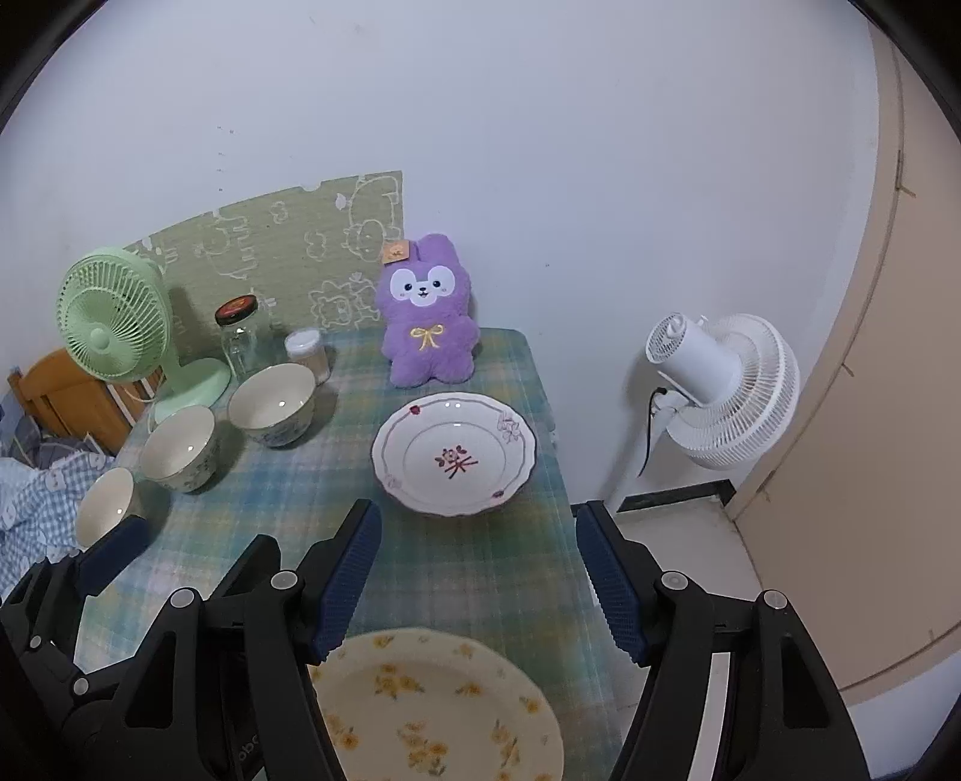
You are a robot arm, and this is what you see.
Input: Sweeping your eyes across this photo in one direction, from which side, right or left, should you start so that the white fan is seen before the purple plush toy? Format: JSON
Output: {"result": "right"}
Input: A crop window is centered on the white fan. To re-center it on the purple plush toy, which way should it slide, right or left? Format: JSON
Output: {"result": "left"}
